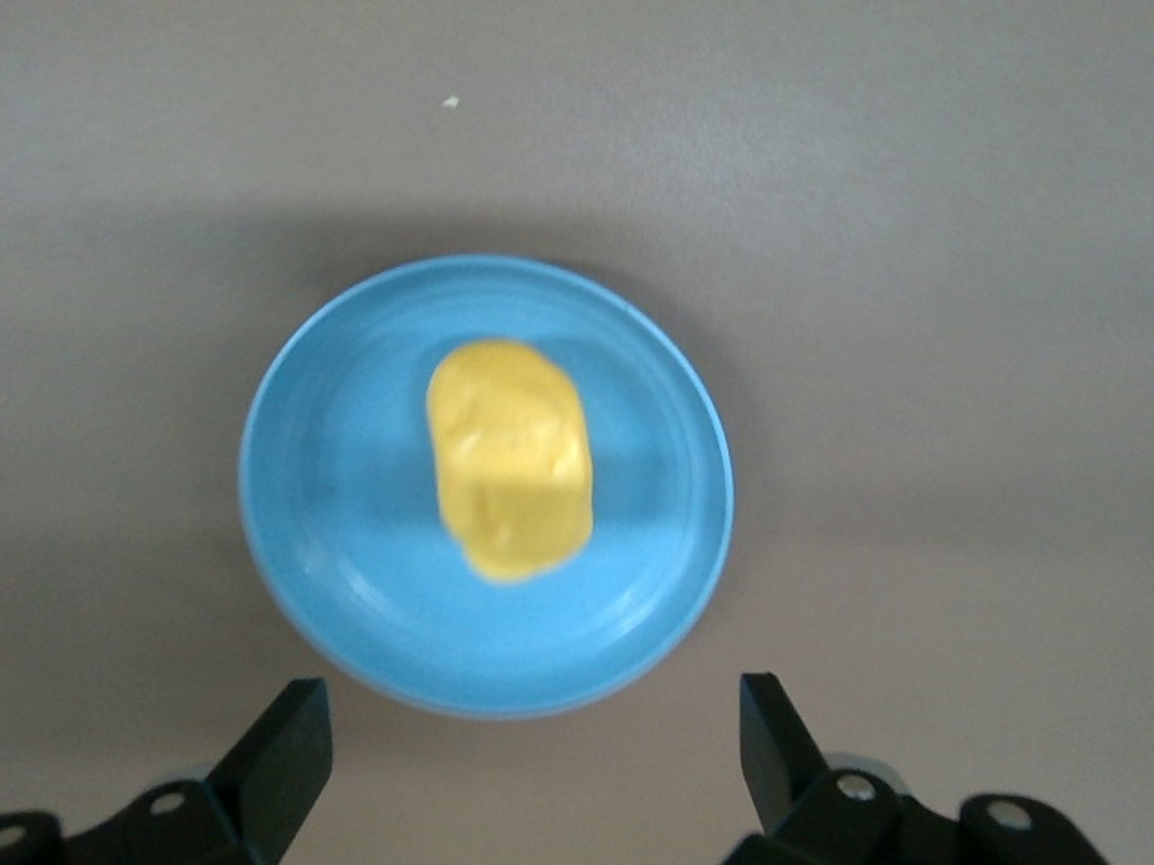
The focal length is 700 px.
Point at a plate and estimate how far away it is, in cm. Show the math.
Location: (363, 566)
Edge pixels: (240, 486), (732, 486)
Span in the image = 732 - 240 = 492 px
Real span ≈ 20.1 cm
Distance from the camera = focal length · real span / span in the image = 700 · 20.1 / 492 = 28.6 cm
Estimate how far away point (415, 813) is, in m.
0.36
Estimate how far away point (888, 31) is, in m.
0.25
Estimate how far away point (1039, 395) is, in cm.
28.7
